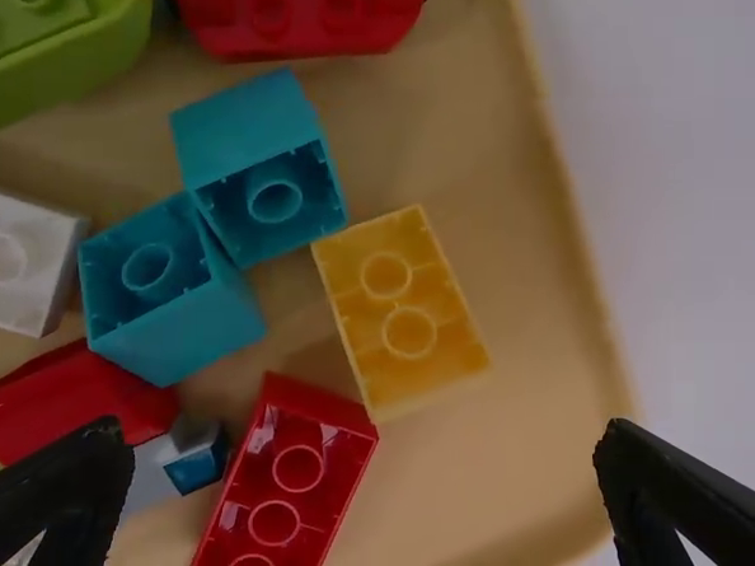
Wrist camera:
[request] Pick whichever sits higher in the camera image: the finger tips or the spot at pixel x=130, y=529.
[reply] The finger tips
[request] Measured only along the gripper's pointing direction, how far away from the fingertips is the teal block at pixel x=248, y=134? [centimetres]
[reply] 4.3 cm
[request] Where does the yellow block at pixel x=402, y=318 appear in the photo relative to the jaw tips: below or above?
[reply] Above
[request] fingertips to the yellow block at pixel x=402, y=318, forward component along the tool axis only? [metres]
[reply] 0.036 m
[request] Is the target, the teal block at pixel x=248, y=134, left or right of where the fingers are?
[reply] Left
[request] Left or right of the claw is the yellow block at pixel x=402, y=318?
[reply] Right
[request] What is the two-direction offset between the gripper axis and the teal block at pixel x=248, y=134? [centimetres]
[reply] 2.5 cm to the left, 5.0 cm up
